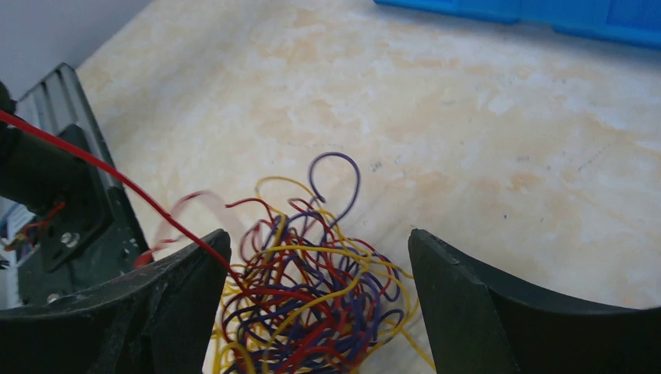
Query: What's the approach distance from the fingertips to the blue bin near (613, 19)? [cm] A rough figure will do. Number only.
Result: 10
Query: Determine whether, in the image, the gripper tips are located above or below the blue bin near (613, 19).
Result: below
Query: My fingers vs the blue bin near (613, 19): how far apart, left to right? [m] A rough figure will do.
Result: right by 0.15
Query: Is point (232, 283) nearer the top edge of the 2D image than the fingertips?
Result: no
